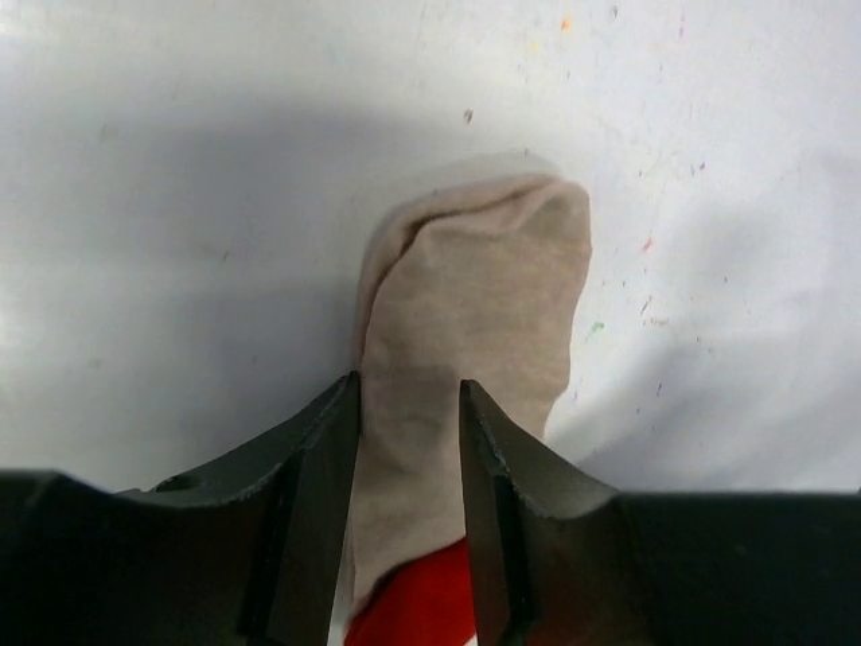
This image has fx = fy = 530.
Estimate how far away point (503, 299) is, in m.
0.170
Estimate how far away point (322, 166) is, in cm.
12.8
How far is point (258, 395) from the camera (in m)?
0.138
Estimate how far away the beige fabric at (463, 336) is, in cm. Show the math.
True size: about 12.3 cm
Opposite edges: (425, 553), (491, 182)
Apparent size = sqrt((491 - 425)^2 + (553 - 182)^2) = 377 px
Depth = focal length * true size / apparent size = 530 * 12.3 / 377 = 17.3 cm
